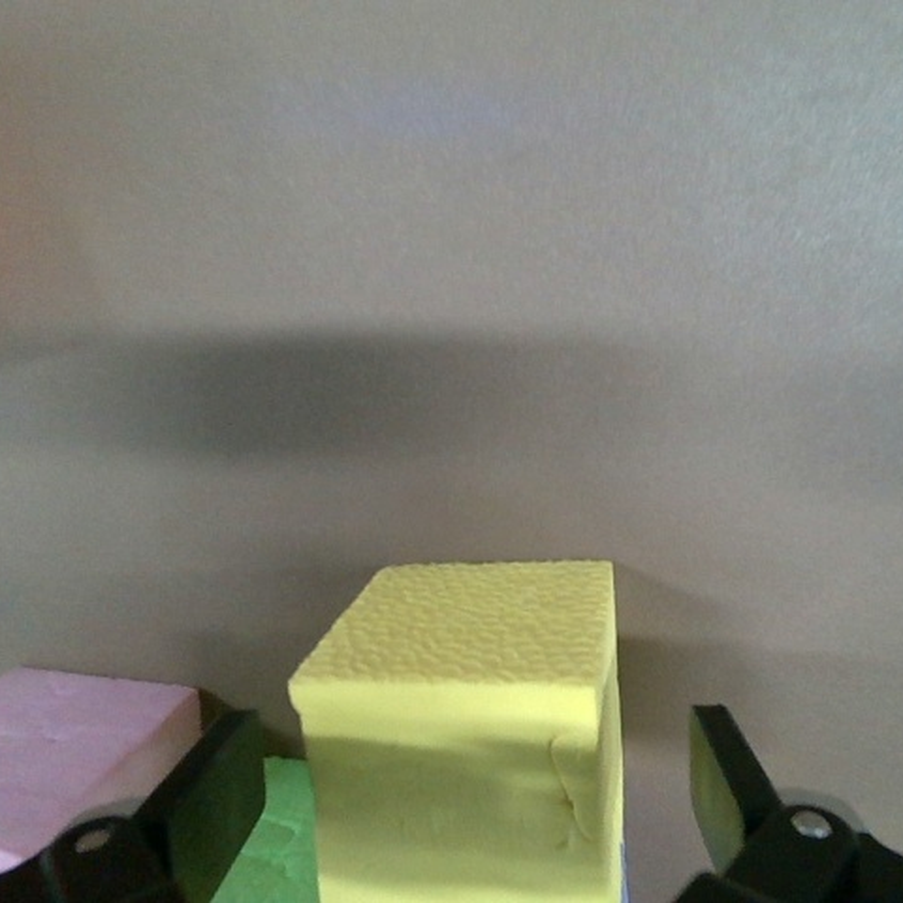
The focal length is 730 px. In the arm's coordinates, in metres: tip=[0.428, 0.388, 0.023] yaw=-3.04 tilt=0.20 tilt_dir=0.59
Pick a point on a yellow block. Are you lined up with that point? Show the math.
Yellow block: at (456, 700)
Going straight down, the gripper lands at: (477, 719)
Offset right in the picture ≈ 0.005 m, after correcting for the viewing angle (in raw pixels, the point is left of the landing spot)
Offset up in the picture ≈ 0.025 m
Picture right, in the arm's axes = (cos(yaw), sin(yaw)) = (cos(-3.04), sin(-3.04)) = (-0.995, -0.101)
Picture up, in the arm's axes = (-sin(yaw), cos(yaw)) = (0.101, -0.995)
Move = offset right · picture right + offset up · picture up = 0.005 · (-0.995, -0.101) + 0.025 · (0.101, -0.995) = (-0.002, -0.025) m
New position = tip + move = (0.428, 0.388) + (-0.002, -0.025) = (0.426, 0.363) m
Length of the move = √((-0.002)² + (-0.025)²) = 0.025 m
Lined up (within 0.02 m)? 0.025 ≥ 0.02, so no
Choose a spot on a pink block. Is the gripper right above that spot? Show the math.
Pink block: at (42, 747)
Going straight down, the gripper lands at: (477, 719)
Offset right in the picture ≈ -0.114 m
Offset up in the picture ≈ -0.018 m
Picture right, in the arm's axes = (cos(yaw), sin(yaw)) = (cos(-3.04), sin(-3.04)) = (-0.995, -0.101)
Picture up, in the arm's axes = (-sin(yaw), cos(yaw)) = (0.101, -0.995)
Move = offset right · picture right + offset up · picture up = -0.114 · (-0.995, -0.101) + (-0.018) · (0.101, -0.995) = (0.112, 0.029) m
New position = tip + move = (0.428, 0.388) + (0.112, 0.029) = (0.540, 0.417) m
Length of the move = √(0.112² + 0.029²) = 0.116 m
Lined up (within 0.02 m)? 0.116 ≥ 0.02, so no
